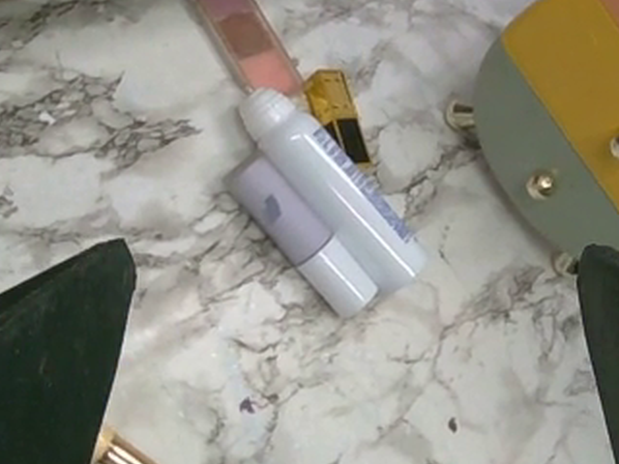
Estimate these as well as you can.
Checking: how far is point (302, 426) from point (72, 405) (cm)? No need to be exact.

34 centimetres

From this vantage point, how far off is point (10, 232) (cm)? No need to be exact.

41 centimetres

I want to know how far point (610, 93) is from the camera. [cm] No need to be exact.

49 centimetres

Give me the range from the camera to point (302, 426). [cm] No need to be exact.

46 centimetres

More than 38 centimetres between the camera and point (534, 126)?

Yes

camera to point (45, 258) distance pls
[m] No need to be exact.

0.41 metres

